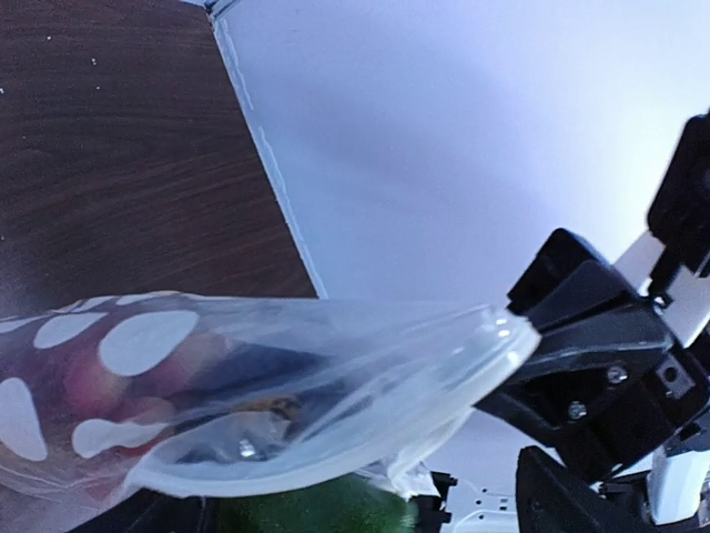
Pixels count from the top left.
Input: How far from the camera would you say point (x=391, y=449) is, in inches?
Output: About 3in.
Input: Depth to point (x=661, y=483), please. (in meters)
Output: About 0.24m.
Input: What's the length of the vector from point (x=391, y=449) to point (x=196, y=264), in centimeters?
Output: About 34cm.
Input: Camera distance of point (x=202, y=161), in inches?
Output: About 15in.
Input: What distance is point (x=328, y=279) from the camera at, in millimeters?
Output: About 588mm.
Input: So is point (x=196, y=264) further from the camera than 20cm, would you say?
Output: Yes.
